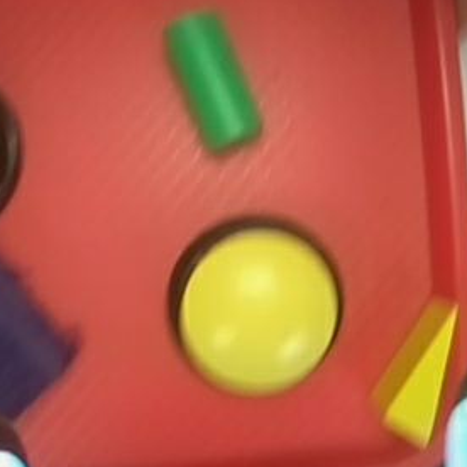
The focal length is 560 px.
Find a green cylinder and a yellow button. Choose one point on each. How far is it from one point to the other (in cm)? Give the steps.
Green cylinder: pixel (212, 80), depth ≈ 25.2 cm
Yellow button: pixel (256, 307), depth ≈ 25.1 cm
Offset across the image ≈ 10.4 cm
Depth offset = 25.2 - 25.1 = 0.1 cm
Total distance = sqrt(offset across the image^2 + depth offset^2) = sqrt(10.4^2 + 0.1^2) = 10.4 cm
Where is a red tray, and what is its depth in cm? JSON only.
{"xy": [373, 36], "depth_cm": 28.2}
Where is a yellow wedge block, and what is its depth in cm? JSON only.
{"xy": [422, 373], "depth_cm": 26.5}
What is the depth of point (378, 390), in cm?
28.5
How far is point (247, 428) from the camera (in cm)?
28.7
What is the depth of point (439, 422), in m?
0.28
